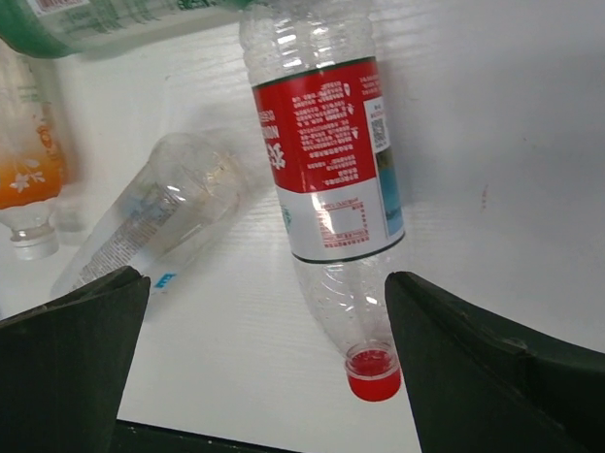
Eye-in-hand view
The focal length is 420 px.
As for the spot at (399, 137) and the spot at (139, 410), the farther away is the spot at (139, 410).
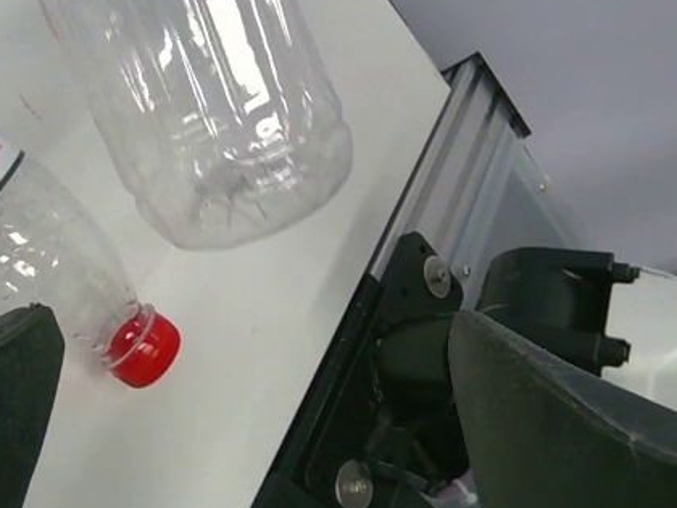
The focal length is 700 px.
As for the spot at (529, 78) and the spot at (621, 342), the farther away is the spot at (529, 78).
